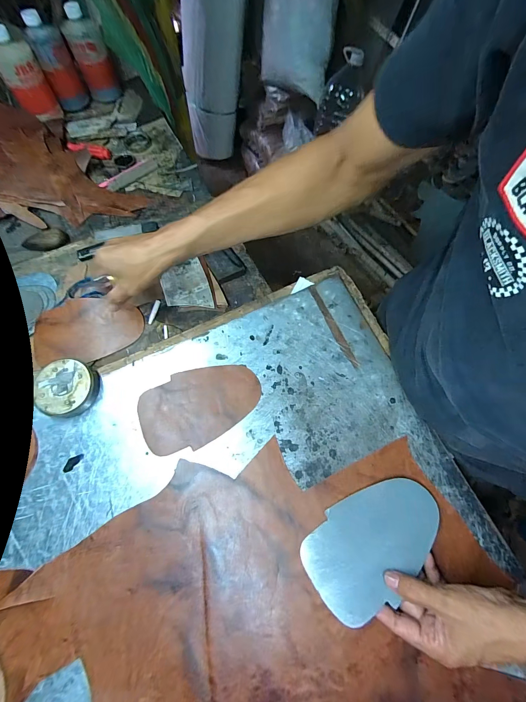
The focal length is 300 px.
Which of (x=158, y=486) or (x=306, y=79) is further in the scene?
(x=306, y=79)

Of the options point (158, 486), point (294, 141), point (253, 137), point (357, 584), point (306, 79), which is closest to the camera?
point (357, 584)

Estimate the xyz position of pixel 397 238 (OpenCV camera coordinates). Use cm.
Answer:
(67.8, -56.9, 151.5)

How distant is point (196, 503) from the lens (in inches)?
14.52

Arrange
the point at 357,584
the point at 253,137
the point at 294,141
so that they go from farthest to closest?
the point at 253,137 → the point at 294,141 → the point at 357,584

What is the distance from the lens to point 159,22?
739mm

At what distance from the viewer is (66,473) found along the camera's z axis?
0.38 metres

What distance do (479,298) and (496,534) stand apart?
0.971 ft

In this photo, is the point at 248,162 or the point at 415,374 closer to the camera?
the point at 415,374

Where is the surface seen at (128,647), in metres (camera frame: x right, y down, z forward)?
(-0.142, 0.311, 0.316)

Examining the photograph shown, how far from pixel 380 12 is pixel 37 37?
135.2 centimetres

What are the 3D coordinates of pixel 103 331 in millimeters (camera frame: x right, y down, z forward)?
(-248, -30, 467)

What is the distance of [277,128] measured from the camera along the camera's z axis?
1.54m

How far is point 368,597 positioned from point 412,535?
0.08 m

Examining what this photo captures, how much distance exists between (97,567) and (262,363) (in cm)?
30.9

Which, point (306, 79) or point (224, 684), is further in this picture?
point (306, 79)

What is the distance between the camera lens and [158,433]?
0.40 meters

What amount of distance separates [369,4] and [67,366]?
5.765ft

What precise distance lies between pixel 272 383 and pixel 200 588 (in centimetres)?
25.0

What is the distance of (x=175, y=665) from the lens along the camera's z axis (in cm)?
31.1

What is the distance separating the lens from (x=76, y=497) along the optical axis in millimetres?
374

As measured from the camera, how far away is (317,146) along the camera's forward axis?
31.1cm

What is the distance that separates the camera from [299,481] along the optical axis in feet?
1.24
